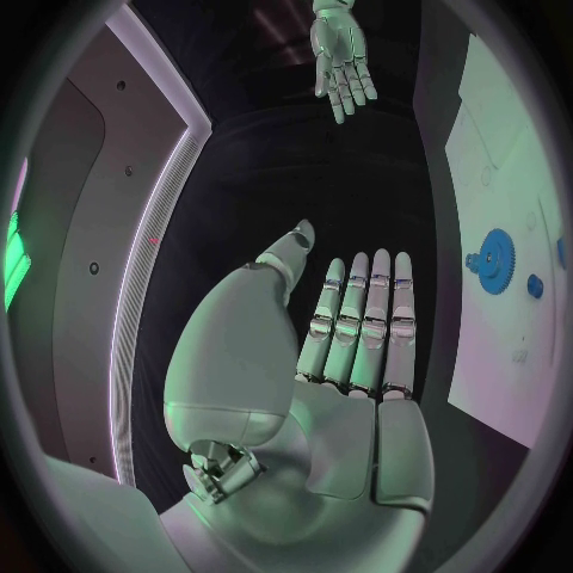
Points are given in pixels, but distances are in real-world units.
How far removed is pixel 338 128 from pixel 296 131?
242 millimetres

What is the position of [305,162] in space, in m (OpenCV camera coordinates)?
(0.082, -0.516, 0.741)

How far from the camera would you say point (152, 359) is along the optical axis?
80.1 centimetres

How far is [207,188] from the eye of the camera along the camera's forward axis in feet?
3.046

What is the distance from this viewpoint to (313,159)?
0.731 metres

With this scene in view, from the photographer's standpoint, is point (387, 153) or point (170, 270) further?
point (170, 270)

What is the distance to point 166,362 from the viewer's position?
749 millimetres

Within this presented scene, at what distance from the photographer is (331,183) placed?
683mm

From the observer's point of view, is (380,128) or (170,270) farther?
(170,270)

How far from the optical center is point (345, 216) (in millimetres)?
634

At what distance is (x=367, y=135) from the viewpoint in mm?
663

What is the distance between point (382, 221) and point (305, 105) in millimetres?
811

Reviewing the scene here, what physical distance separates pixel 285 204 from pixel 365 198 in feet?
1.194

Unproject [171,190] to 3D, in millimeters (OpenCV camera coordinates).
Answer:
(-891, -598, 964)

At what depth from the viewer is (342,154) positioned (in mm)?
690

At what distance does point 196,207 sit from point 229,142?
1.465 feet

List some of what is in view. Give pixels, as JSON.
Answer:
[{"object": "gear", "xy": [492, 258]}]

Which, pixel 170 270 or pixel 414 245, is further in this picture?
pixel 170 270
